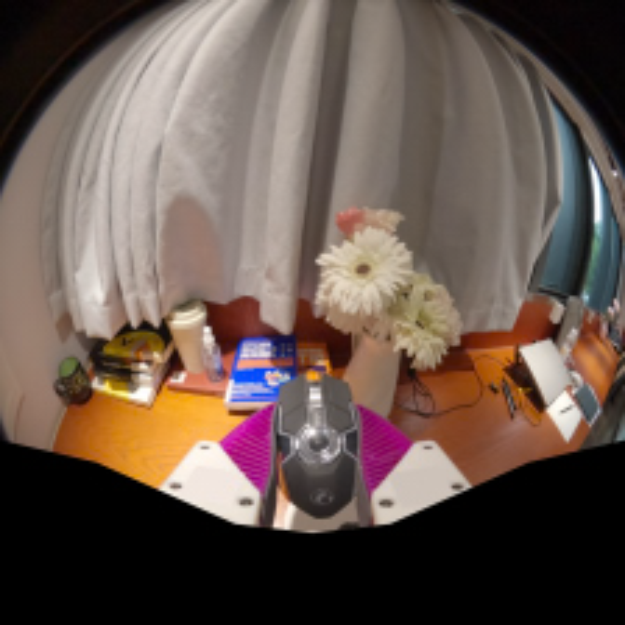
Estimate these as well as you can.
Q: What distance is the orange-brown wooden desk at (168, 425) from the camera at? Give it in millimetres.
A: 400mm.
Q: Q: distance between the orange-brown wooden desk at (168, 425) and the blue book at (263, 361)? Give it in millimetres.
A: 264mm.
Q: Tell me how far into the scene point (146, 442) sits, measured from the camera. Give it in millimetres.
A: 347mm.
